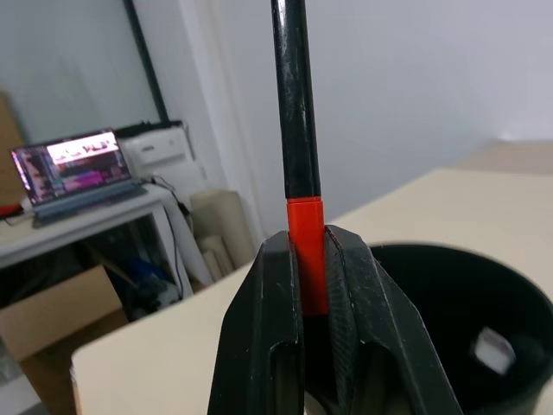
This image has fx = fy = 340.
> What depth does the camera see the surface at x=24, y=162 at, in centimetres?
104.5 centimetres.
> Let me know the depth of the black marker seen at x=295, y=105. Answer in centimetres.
9.1 centimetres.
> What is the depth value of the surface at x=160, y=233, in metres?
1.041 metres.
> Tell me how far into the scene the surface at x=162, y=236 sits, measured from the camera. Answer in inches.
41.2 inches.
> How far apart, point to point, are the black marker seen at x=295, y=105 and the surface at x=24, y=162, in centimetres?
124.2 centimetres.
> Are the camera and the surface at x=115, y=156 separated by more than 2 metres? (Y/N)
N.
